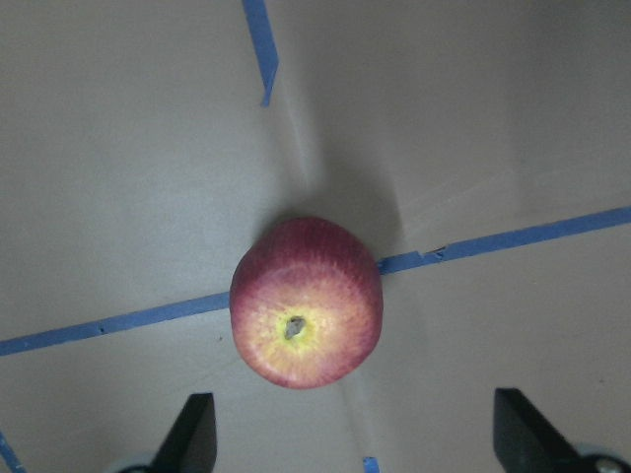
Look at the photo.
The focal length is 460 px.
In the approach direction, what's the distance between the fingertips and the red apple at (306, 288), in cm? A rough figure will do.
4
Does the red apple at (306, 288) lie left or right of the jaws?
left
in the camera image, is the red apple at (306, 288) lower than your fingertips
no
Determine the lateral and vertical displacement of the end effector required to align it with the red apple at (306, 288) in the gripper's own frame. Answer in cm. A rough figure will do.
2 to the left / 3 up
